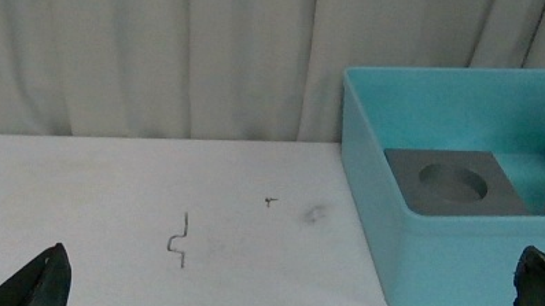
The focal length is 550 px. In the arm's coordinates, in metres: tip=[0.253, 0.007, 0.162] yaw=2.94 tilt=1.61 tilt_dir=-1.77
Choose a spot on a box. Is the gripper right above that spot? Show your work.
Box: at (452, 268)
Spot straight below the gripper: below the image
Offset right in the image ~ 0.152 m
Offset up in the image ~ 0.215 m
Image right, in the arm's axes = (cos(yaw), sin(yaw)) = (cos(2.94), sin(2.94)) = (-0.980, 0.200)
Image up, in the arm's axes = (-sin(yaw), cos(yaw)) = (-0.200, -0.980)
Move = offset right * image right + offset up * image up = 0.152 * (-0.980, 0.200) + 0.215 * (-0.200, -0.980) = (-0.192, -0.180) m
New position = tip + move = (0.253, 0.007) + (-0.192, -0.180) = (0.061, -0.173) m
Distance to move = sqrt((-0.192)**2 + (-0.180)**2) = 0.263 m
Lined up (within 0.02 m)? 0.263 >= 0.02, so no
